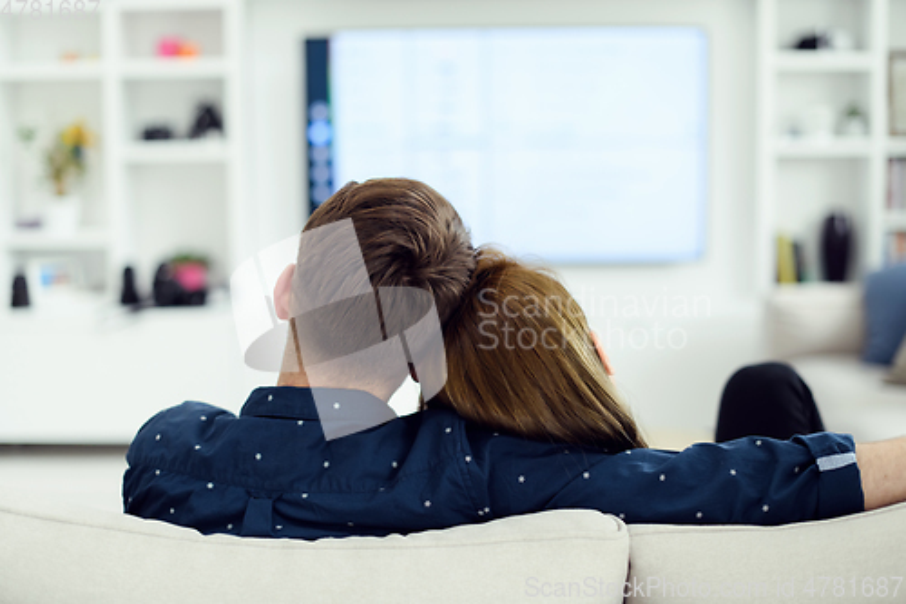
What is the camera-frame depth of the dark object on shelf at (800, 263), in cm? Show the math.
Edge pixels: (797, 240), (802, 282)
Real size across the view: about 18.4 cm
Apparent size = sqrt((802 - 797)^2 + (282 - 240)^2) = 42 px
Focal length: about 760 px
Depth = focal length * real size / apparent size = 760 * 18.4 / 42 = 333.0 cm
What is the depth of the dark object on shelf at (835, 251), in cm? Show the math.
Edge pixels: (837, 211), (837, 281)
Real size across the view: about 30.8 cm
Apparent size = 281 - 211 = 70 px
Depth = focal length * real size / apparent size = 760 * 30.8 / 70 = 334.4 cm
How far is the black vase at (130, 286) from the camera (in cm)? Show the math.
Edge pixels: (130, 266), (127, 305)
Real size across the view: about 17.1 cm
Apparent size = sqrt((130 - 127)^2 + (305 - 266)^2) = 39 px
Depth = focal length * real size / apparent size = 760 * 17.1 / 39 = 333.2 cm
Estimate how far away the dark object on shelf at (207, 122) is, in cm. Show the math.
Edge pixels: (203, 102), (203, 135)
Real size across the view: about 14.6 cm
Apparent size = 135 - 102 = 33 px
Depth = focal length * real size / apparent size = 760 * 14.6 / 33 = 336.2 cm
